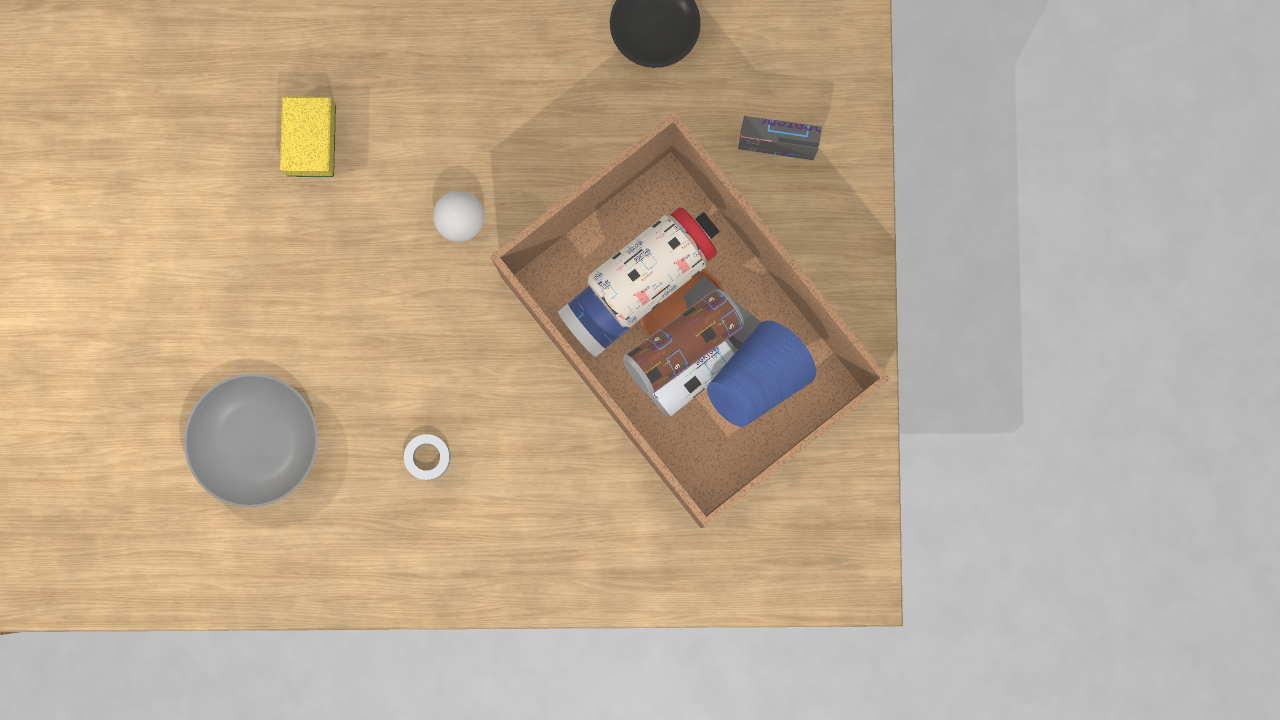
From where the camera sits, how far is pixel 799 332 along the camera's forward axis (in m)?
2.319

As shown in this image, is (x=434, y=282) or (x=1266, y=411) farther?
(x=1266, y=411)

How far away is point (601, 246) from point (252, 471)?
48.9 centimetres

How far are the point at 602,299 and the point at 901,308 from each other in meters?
1.062

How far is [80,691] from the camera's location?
3070mm

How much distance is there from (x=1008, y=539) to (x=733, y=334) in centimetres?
107.8

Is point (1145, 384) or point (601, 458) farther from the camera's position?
point (1145, 384)

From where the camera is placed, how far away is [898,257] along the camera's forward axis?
10.272 feet

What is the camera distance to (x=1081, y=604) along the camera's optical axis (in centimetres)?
308.0

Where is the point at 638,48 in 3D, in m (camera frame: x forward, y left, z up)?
(2.349, 0.002, 0.374)

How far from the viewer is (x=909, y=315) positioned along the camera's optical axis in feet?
10.244

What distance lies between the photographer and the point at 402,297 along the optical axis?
91.62 inches

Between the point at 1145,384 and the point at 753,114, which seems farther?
the point at 1145,384

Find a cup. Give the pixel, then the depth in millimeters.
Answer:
(761, 374), 2154 millimeters

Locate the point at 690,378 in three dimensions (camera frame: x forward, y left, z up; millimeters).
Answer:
(2203, -57, -21)

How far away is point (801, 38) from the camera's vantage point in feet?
7.727

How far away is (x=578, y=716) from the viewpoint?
10.056 ft

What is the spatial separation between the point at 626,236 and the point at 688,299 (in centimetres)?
12.3
